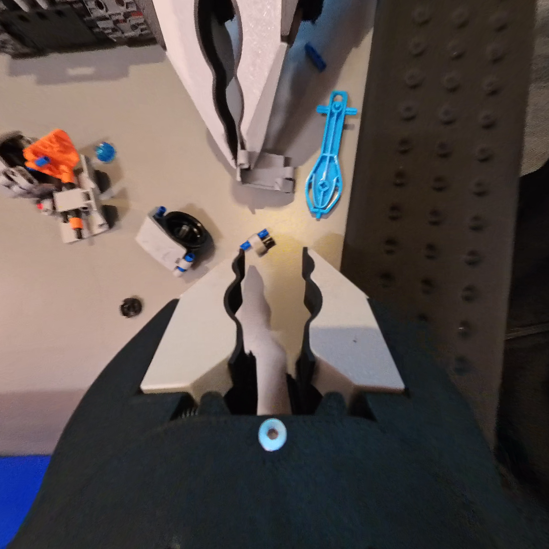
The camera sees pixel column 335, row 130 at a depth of 16.4 cm.
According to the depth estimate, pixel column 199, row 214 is 18.4 cm from the camera.
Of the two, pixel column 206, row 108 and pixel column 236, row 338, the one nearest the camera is pixel column 236, row 338.
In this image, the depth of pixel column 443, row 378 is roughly 6.4 cm.
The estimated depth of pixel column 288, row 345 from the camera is 16.9 cm.
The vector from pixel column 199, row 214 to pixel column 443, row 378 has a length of 17.8 cm.
